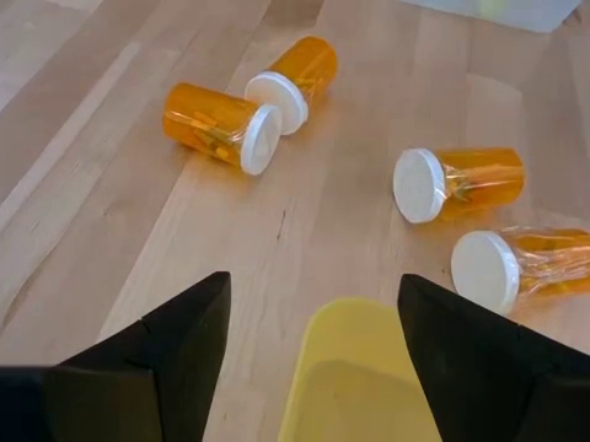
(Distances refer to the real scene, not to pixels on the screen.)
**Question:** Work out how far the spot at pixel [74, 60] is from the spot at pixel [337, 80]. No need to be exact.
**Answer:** 21 cm

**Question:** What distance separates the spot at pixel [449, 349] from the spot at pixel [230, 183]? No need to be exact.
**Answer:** 21 cm

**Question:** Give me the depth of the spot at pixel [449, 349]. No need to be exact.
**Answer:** 8 cm

